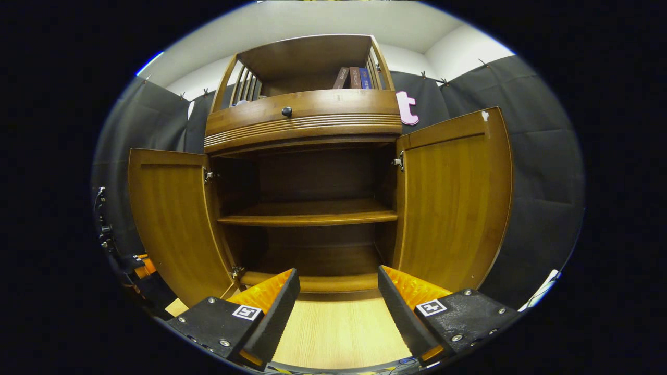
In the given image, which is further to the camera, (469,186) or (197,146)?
(197,146)

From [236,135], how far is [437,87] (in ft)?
4.623

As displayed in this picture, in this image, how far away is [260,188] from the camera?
0.704 meters

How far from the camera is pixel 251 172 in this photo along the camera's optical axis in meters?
0.622

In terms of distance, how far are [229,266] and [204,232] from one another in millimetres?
178

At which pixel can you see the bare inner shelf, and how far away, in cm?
[307,216], 44.0 cm

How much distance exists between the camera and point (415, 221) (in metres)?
0.331

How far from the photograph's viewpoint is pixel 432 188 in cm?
26.4

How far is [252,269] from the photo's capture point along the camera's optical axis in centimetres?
53.2

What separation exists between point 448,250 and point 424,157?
0.644 feet

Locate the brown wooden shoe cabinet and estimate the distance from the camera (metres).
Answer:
(305,117), 0.347 metres

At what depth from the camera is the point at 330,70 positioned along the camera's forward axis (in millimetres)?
642

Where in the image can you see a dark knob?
[286, 111]

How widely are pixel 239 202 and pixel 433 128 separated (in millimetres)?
619

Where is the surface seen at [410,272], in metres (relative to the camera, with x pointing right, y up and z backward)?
(0.190, -0.229, -0.338)

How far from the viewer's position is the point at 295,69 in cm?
60.2

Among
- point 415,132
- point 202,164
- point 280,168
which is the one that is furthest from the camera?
point 280,168

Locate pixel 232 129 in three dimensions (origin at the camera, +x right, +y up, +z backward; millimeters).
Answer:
(-264, 181, -343)

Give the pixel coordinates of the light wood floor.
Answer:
[338, 334]

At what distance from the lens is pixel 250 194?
24.13 inches

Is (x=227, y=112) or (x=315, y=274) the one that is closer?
(x=227, y=112)
